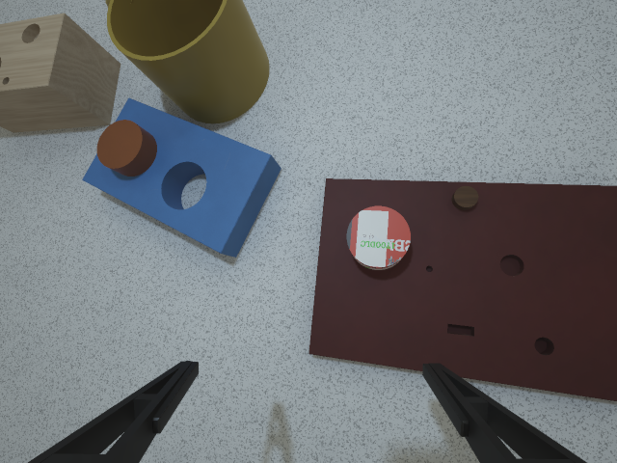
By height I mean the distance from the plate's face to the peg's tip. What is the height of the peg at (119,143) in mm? 17
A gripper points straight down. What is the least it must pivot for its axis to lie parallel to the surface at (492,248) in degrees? 90
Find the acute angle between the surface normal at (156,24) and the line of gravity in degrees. 90
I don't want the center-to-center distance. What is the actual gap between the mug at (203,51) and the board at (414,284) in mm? 99
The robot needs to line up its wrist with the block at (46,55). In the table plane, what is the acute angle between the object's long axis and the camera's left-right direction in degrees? 3
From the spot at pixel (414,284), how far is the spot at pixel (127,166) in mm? 221
